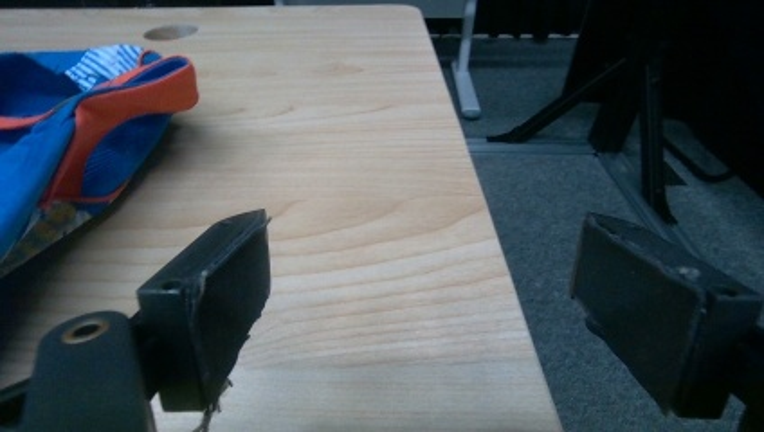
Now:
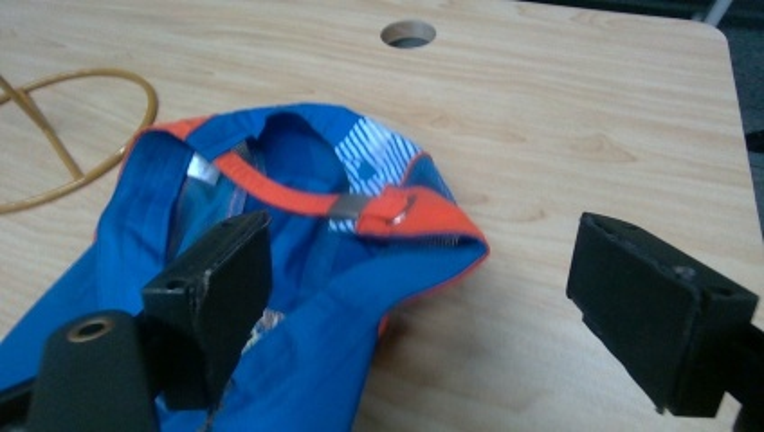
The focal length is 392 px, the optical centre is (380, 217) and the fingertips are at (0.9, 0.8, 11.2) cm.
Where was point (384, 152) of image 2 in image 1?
[117, 62]
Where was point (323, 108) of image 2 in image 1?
[56, 54]
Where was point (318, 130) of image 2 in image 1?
[49, 67]
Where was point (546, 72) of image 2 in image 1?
[293, 38]
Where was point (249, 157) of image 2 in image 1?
out of view
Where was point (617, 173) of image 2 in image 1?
[349, 78]
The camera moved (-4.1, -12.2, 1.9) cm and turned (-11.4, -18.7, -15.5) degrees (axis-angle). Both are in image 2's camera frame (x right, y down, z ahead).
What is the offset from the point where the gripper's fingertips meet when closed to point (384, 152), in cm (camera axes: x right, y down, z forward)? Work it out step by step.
In image 1: (117, 62)
Lens distortion: small
With the camera's turn undone = (117, 62) rotated by (11.4, 18.7, 15.5) degrees = (311, -57)
Parallax in y = -57 - 152 = -209 px
Pixels from centre = -57 - 217 = -274 px
Depth = (focal length · move down - pixels from centre · move ahead) / parallax = (392 · (-12.2) - (-274) · 1.9) / (-209) = (-4782.4 - (-520.6)) / (-209) = -4261.8 / (-209) = 20.4 cm
Right of the camera = (x - centre x) · depth / focal length = (384 - 380) · 20.4 / 392 = 0.2 cm
Down from the camera = (y - centre y) · depth / focal length = (152 - 217) · 20.4 / 392 = -3.4 cm
From the fingertips = (right, down, depth) - fingertips = (0.2, -3.4, 20.4) - (0.9, 0.8, 11.2) = (-0.7, -4.2, 9.2) cm
Would the fingertips close on that exact spot? no
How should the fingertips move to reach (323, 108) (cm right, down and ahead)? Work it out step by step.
In image 1: (56, 54)
Lens distortion: small
With the camera's turn undone = (56, 54) rotated by (11.4, 18.7, 15.5) degrees = (264, -70)
Parallax in y = -70 - 108 = -178 px
Pixels from centre = -70 - 217 = -287 px
Depth = (focal length · move down - pixels from centre · move ahead) / parallax = (392 · (-12.2) - (-287) · 1.9) / (-178) = (-4782.4 - (-545.3)) / (-178) = -4237.1 / (-178) = 23.8 cm
Right of the camera = (x - centre x) · depth / focal length = (323 - 380) · 23.8 / 392 = -3.5 cm
Down from the camera = (y - centre y) · depth / focal length = (108 - 217) · 23.8 / 392 = -6.6 cm
From the fingertips = (right, down, depth) - fingertips = (-3.5, -6.6, 23.8) - (0.9, 0.8, 11.2) = (-4.4, -7.4, 12.6) cm
Would the fingertips close on that exact spot? no
